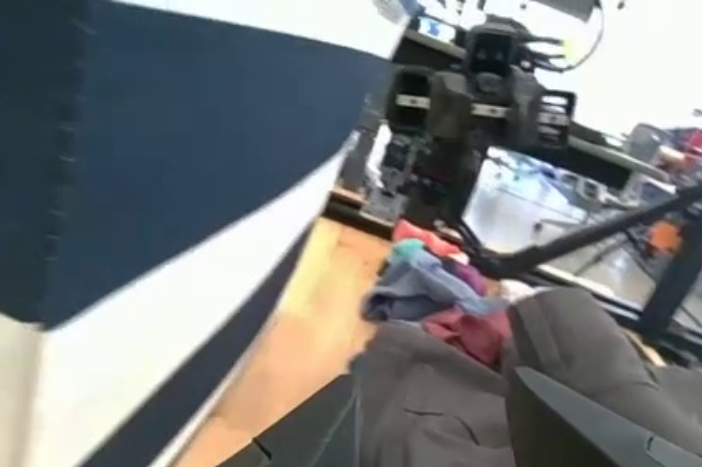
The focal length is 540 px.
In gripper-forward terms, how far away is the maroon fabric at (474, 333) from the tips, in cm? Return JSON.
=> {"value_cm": 23.1}
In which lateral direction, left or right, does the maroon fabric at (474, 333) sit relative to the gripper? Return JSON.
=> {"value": "right"}
